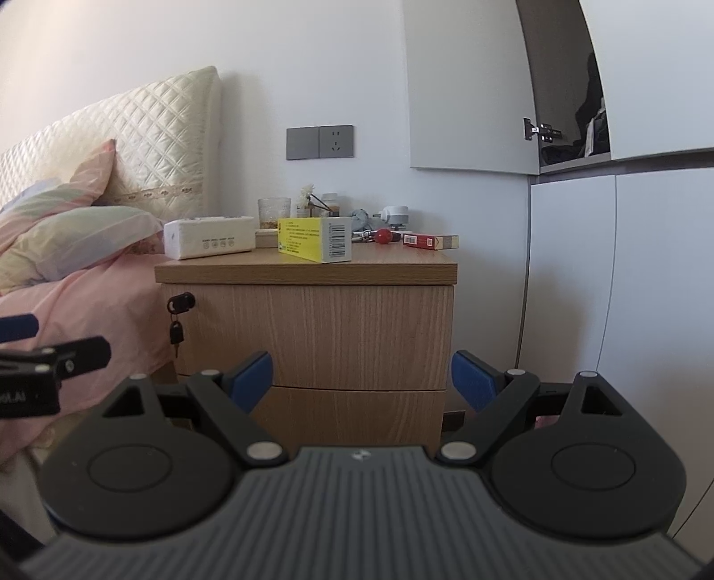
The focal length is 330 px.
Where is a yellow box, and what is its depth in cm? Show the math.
Location: (323, 240)
Endpoints: (314, 217), (314, 261)
Size in the image = 261 − 217 = 44 px
Real size ≈ 5.2 cm
Depth = focal length × real size / size in the image = 330 × 5.2 / 44 = 39.0 cm
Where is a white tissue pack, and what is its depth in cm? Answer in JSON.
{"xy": [192, 236], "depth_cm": 44.5}
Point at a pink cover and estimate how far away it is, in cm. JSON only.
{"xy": [115, 300], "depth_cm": 40.6}
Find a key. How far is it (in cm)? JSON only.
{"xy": [177, 329], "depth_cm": 39.1}
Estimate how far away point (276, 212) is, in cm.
73.5
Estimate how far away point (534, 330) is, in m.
0.798
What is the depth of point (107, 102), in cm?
67.1
